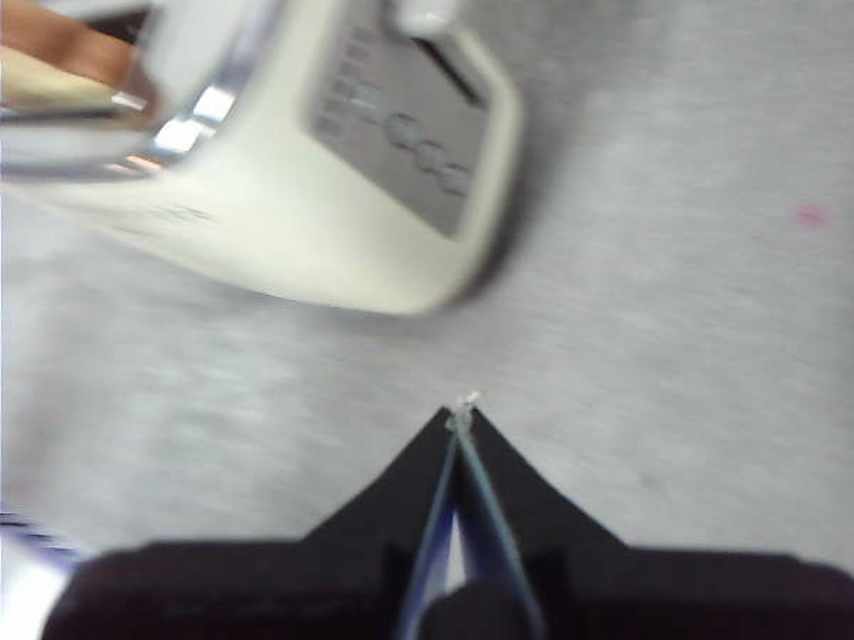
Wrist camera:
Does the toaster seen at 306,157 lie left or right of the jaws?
left

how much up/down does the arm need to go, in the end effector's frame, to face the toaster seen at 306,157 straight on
3.6 centimeters up

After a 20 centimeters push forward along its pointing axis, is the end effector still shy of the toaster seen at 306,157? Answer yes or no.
no

